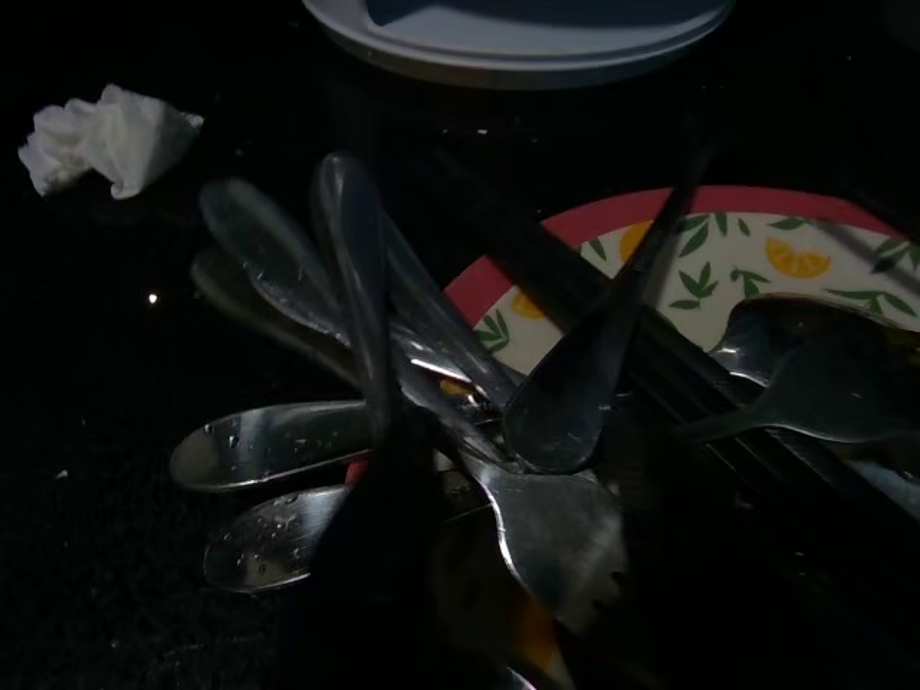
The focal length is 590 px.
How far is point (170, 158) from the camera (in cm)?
23.5
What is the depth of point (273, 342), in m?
0.17
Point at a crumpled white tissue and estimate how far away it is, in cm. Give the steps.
Location: (107, 135)
Endpoints: (28, 137), (189, 146)
Size in pixels = sqrt((189 - 28)^2 + (146 - 137)^2) = 161 px
Physical size ≈ 6.1 cm
Distance from the camera = focal length * physical size / size in pixels = 590 * 6.1 / 161 = 22.4 cm
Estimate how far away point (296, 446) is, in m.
0.13
